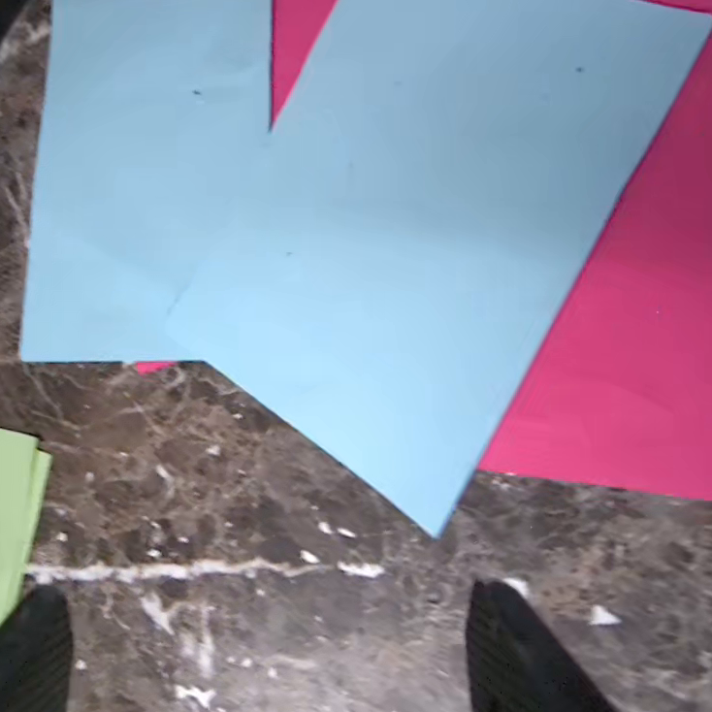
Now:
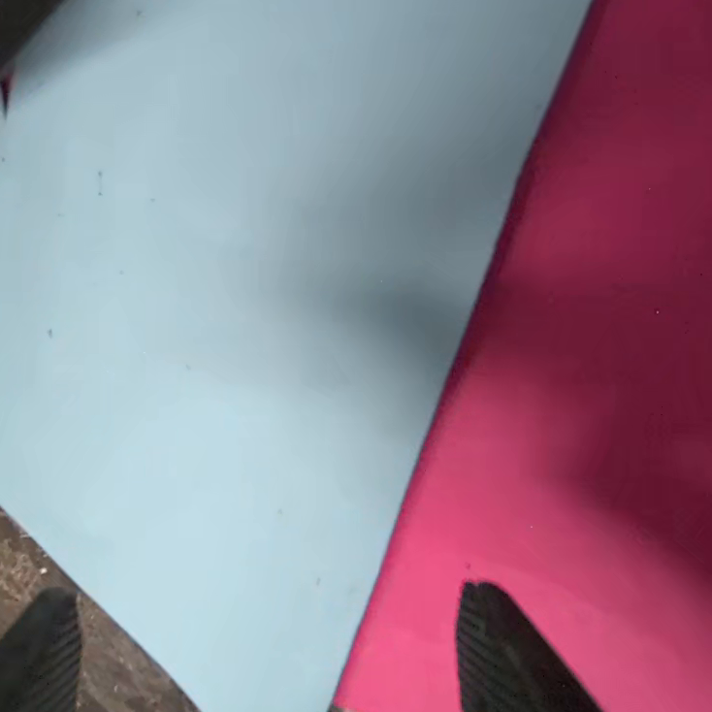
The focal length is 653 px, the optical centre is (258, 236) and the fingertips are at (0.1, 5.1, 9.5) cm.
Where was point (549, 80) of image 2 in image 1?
[632, 162]
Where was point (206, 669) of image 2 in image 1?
[379, 457]
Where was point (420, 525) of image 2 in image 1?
[545, 363]
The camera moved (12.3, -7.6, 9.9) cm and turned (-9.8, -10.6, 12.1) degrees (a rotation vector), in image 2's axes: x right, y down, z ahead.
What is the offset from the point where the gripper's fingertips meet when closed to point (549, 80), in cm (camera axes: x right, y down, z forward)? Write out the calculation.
Match in image 1: (632, 162)
Lens distortion: small
Without the rotation = (632, 162) rotated by (9.8, 10.6, -12.1) degrees = (795, -81)
Disparity in x = 795 - 549 = 246 px
Pixels from centre = 795 - 258 = 537 px
Depth = (focal length · move right - pixels from centre · move ahead) / disparity = (653 · 12.3 - 537 · 9.9) / 246 = (8031.9 - 5316.3) / 246 = 2715.6 / 246 = 11.0 cm
Right of the camera = (x - centre x) · depth / focal length = (549 - 258) · 11.0 / 653 = 4.9 cm
Down from the camera = (y - centre y) · depth / focal length = (80 - 236) · 11.0 / 653 = -2.6 cm
From the fingertips = (right, down, depth) - fingertips = (4.9, -2.6, 11.0) - (0.1, 5.1, 9.5) = (4.8, -7.7, 1.5) cm
If I closed now, would that point be between the fingertips? no
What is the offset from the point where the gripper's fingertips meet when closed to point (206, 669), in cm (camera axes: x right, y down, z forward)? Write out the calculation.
Match in image 1: (379, 457)
Lens distortion: small
Without the rotation = (379, 457) rotated by (9.8, 10.6, -12.1) degrees = (536, 305)
Disparity in y = 305 - 669 = -364 px
Pixels from centre = 305 - 236 = 69 px
Depth = (focal length · move down - pixels from centre · move ahead) / disparity = (653 · (-7.6) - 69 · 9.9) / (-364) = (-4962.8 - 683.1) / (-364) = -5645.9 / (-364) = 15.5 cm
Right of the camera ≈ -1.3 cm
Down from the camera ≈ 9.6 cm
From the fingertips = (right, down, depth) - fingertips = (-1.3, 9.6, 15.5) - (0.1, 5.1, 9.5) = (-1.4, 4.5, 6.0) cm
If I closed now, would that point be between the fingertips? no
